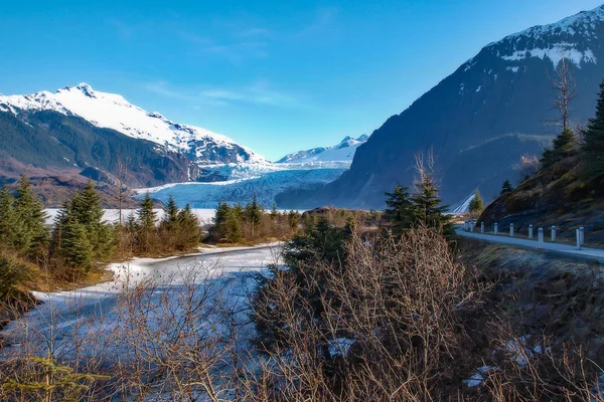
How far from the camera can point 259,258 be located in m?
37.1

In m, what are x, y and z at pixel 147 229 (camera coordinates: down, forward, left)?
(3.17, 39.69, 17.08)

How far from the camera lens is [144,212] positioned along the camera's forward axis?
40750 mm

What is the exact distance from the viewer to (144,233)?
1539 inches

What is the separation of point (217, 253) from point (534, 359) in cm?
3805

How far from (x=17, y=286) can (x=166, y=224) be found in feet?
80.6

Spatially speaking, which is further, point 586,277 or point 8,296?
point 8,296

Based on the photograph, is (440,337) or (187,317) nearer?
(187,317)

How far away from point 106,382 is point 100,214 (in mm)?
21445

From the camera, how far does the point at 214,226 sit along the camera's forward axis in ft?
168

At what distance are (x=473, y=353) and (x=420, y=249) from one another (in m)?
2.89

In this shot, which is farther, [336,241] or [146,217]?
[146,217]

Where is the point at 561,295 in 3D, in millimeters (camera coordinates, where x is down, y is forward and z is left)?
(2393, 9031, -6521)

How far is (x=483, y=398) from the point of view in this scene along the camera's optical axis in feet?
25.0

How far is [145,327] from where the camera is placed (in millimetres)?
6465

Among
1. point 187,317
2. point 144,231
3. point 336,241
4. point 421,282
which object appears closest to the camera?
point 187,317

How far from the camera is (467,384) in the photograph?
8219 millimetres

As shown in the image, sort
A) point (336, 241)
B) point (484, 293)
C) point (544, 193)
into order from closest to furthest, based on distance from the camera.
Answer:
point (484, 293) → point (336, 241) → point (544, 193)

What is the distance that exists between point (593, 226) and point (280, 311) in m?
13.5

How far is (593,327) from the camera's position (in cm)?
755

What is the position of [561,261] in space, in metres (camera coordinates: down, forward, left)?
(1.76, 10.37, -7.49)

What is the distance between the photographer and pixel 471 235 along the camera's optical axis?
68.4 feet

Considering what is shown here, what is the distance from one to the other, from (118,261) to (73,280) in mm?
9048
